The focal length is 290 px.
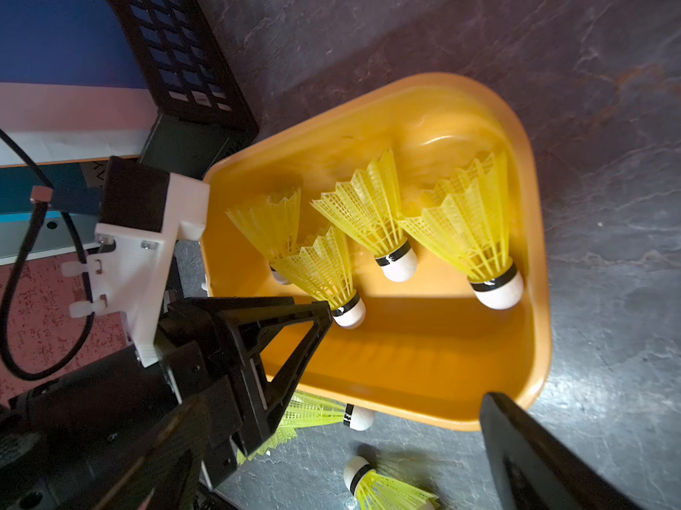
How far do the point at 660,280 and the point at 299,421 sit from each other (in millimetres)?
255

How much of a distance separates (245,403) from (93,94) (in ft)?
0.793

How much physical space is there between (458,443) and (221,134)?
1.012ft

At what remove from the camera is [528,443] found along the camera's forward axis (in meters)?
0.073

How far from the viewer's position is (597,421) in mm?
169

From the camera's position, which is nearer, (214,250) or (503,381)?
(503,381)

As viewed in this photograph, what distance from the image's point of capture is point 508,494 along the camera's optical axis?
83mm

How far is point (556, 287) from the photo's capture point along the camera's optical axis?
0.549 feet

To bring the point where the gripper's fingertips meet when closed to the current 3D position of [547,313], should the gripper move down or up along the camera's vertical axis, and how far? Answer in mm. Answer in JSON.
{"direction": "up", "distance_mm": 27}

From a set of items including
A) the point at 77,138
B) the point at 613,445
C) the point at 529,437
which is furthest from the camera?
the point at 77,138

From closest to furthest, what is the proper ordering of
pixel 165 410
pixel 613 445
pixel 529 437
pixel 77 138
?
pixel 529 437 → pixel 165 410 → pixel 613 445 → pixel 77 138

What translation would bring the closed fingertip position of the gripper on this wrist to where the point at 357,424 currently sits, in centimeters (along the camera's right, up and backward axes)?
(1.3, -8.5, -14.8)

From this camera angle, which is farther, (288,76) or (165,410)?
(288,76)

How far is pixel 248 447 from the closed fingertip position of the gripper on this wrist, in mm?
79

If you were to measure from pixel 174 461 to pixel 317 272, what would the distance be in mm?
140

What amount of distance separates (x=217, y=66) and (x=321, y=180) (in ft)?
0.505

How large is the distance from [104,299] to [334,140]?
15.0 centimetres

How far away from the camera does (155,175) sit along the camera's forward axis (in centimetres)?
14.4

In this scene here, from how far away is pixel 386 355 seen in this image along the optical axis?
216mm

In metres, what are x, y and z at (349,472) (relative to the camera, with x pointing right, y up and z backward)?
(0.008, -0.185, -0.264)

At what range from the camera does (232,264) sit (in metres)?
0.267

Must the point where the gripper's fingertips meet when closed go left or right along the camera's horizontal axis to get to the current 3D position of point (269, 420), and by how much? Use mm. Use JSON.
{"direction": "left", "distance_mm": 39}

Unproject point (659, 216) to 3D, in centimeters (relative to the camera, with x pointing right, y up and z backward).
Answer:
(15.7, 1.8, -13.9)

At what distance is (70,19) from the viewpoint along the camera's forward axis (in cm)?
22.2

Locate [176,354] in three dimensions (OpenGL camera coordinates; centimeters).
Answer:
(-6.9, -3.9, -12.2)

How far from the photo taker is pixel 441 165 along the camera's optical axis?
0.608 feet

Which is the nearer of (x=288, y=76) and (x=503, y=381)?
(x=503, y=381)
